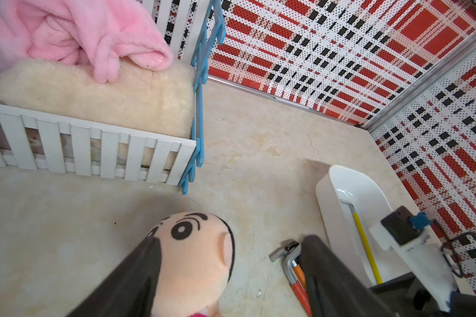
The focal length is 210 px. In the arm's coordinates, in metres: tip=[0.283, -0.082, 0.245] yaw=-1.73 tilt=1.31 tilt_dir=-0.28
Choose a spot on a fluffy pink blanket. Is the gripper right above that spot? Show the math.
Fluffy pink blanket: at (79, 23)
Where the gripper would land: (159, 308)
Error right in the picture ≈ -0.164 m
Error up in the picture ≈ 0.218 m
Picture right, in the arm's axes = (cos(yaw), sin(yaw)) = (cos(-1.73), sin(-1.73)) = (-0.159, -0.987)
Picture up, in the arm's axes = (-sin(yaw), cos(yaw)) = (0.987, -0.159)
Move = error right · picture right + error up · picture up = -0.164 · (-0.159, -0.987) + 0.218 · (0.987, -0.159) = (0.241, 0.127) m
New position = tip + move = (0.283, -0.082) + (0.241, 0.127) = (0.524, 0.045) m
Length of the move = √(0.241² + 0.127²) = 0.272 m
Lined up (within 0.02 m)? 0.272 ≥ 0.02, so no
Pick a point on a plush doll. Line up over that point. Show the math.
Plush doll: at (195, 236)
Where the gripper would land: (159, 308)
Error right in the picture ≈ 0.018 m
Error up in the picture ≈ 0.051 m
Picture right, in the arm's axes = (cos(yaw), sin(yaw)) = (cos(-1.73), sin(-1.73)) = (-0.159, -0.987)
Picture up, in the arm's axes = (-sin(yaw), cos(yaw)) = (0.987, -0.159)
Move = error right · picture right + error up · picture up = 0.018 · (-0.159, -0.987) + 0.051 · (0.987, -0.159) = (0.047, -0.026) m
New position = tip + move = (0.283, -0.082) + (0.047, -0.026) = (0.330, -0.108) m
Length of the move = √(0.047² + (-0.026)²) = 0.054 m
Lined up to begin with (within 0.02 m)? 0.054 ≥ 0.02, so no
